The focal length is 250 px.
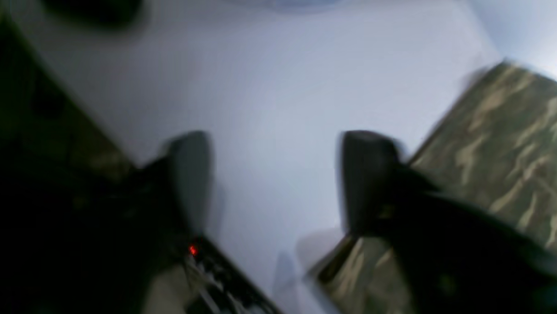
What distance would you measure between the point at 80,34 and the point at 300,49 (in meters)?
0.217

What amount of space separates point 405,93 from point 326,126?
0.329 ft

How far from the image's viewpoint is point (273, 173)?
23.6 centimetres

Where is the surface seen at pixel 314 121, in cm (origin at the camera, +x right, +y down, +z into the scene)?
(3.6, -3.6, 25.4)

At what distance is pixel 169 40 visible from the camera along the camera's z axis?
256mm

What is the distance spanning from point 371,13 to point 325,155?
0.615 ft

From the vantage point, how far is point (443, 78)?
0.925 ft

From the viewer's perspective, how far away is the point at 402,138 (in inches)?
10.13

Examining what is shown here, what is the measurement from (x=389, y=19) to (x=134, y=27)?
0.283 meters

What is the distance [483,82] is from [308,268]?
0.291 meters

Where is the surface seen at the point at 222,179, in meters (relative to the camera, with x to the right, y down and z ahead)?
(-0.051, 0.020, 0.229)

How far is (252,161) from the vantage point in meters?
0.237

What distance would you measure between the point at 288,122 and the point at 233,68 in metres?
0.080

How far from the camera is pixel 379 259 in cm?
22.1

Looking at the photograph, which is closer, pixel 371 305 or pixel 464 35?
pixel 371 305

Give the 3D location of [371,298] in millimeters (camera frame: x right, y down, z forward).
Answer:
(80, 122, 211)

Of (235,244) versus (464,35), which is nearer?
(235,244)

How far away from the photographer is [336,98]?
0.863 feet

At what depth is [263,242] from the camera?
22.0 centimetres

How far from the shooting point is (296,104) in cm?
25.6
